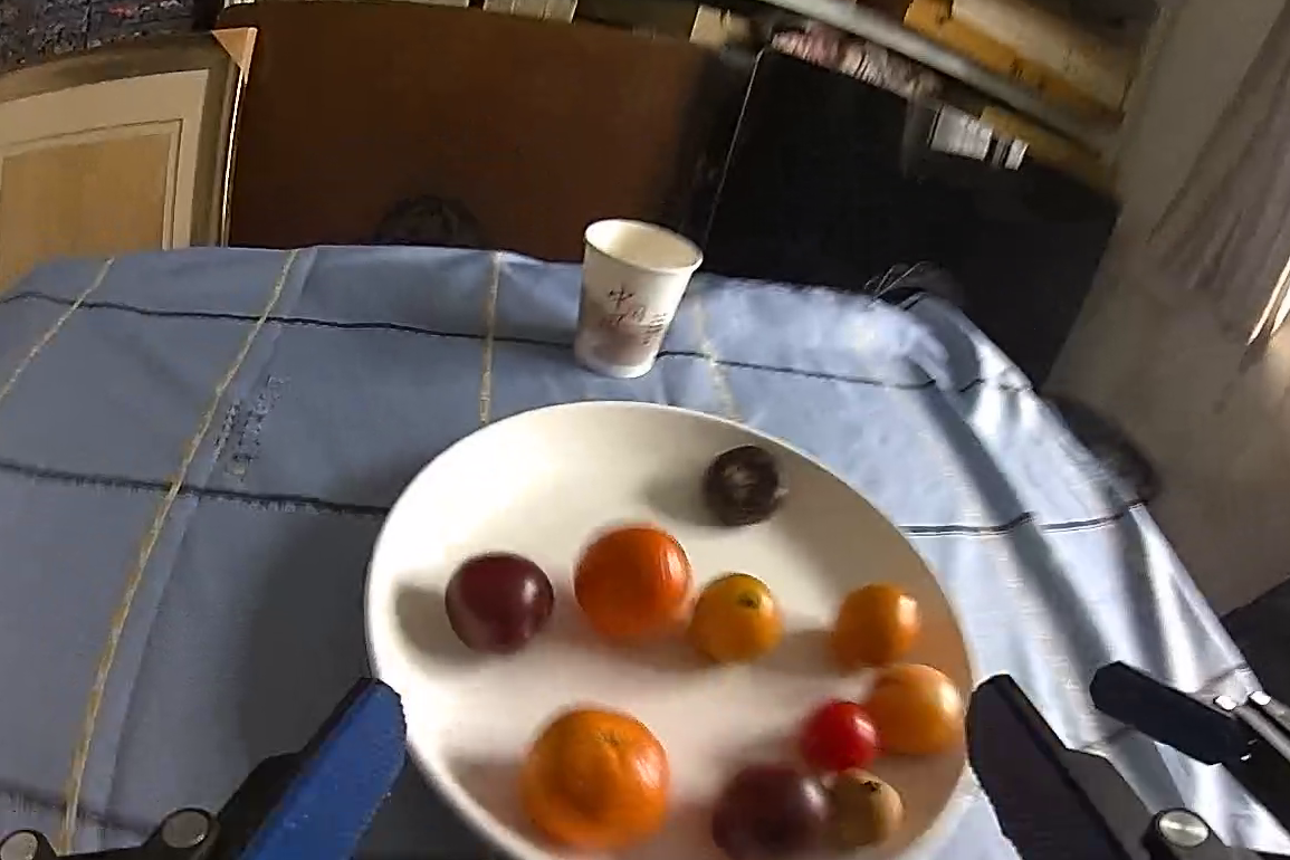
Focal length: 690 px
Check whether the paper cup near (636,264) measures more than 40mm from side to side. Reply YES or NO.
YES
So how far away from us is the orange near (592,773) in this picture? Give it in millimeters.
188mm
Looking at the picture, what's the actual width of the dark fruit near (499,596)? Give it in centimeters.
4.0cm
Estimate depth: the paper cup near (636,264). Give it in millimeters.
379mm
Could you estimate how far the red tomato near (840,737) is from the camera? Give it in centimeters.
24.0cm
